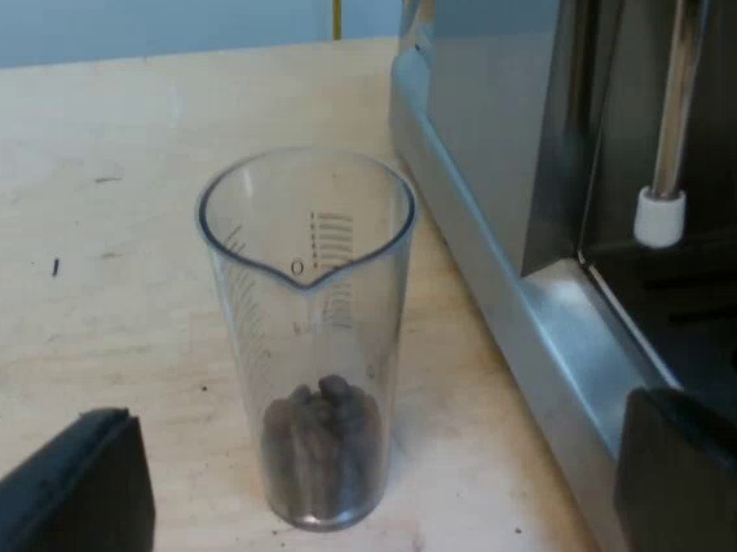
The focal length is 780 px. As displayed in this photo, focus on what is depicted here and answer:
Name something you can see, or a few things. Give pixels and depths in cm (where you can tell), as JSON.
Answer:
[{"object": "stainless-steel espresso machine", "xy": [482, 146], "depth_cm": 28.2}, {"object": "clear plastic measuring glass", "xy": [308, 340]}, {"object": "light wooden table", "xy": [95, 276], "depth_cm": 33.2}]

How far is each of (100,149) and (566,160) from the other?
26.7 centimetres

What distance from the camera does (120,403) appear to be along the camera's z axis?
0.279 metres

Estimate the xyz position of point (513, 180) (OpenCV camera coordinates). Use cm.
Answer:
(4.7, -3.1, 25.6)

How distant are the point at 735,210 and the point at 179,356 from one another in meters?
0.203

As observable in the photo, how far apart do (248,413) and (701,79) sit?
158mm

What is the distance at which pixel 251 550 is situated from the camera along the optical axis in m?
0.237

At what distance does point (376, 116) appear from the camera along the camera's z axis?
1.456 ft

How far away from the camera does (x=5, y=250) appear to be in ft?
1.133

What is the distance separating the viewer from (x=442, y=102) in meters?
0.325

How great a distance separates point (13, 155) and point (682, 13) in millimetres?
334

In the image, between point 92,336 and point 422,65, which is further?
point 422,65

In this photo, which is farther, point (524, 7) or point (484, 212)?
point (484, 212)

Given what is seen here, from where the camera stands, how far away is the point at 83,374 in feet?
0.952

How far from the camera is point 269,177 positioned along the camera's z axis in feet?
0.673

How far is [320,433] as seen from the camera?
0.209m

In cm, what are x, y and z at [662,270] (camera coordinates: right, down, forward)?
(9.4, -0.2, 25.4)

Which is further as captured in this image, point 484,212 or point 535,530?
point 484,212
